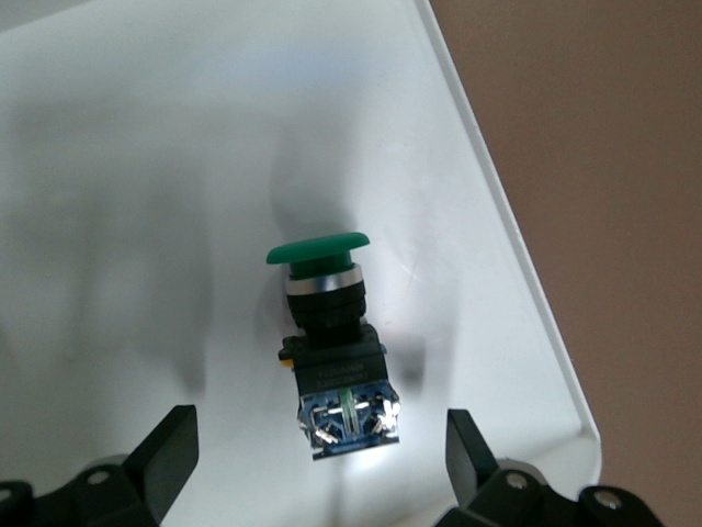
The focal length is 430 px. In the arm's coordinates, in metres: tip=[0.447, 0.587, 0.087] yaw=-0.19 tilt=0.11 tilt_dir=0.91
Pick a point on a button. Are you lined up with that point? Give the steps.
Button: pixel (327, 328)
Where the gripper would land: (325, 419)
Gap right in the picture ~ 0.001 m
Gap up in the picture ~ 0.036 m
Picture right, in the arm's axes = (cos(yaw), sin(yaw)) = (cos(-0.19), sin(-0.19)) = (0.982, -0.189)
Picture up, in the arm's axes = (-sin(yaw), cos(yaw)) = (0.189, 0.982)
Move = gap right * picture right + gap up * picture up = 0.001 * (0.982, -0.189) + 0.036 * (0.189, 0.982) = (0.008, 0.035) m
New position = tip + move = (0.447, 0.587) + (0.008, 0.035) = (0.455, 0.622) m
Length of the move = sqrt(0.008**2 + 0.035**2) = 0.036 m
Lined up (within 0.02 m)? 0.036 >= 0.02, so no
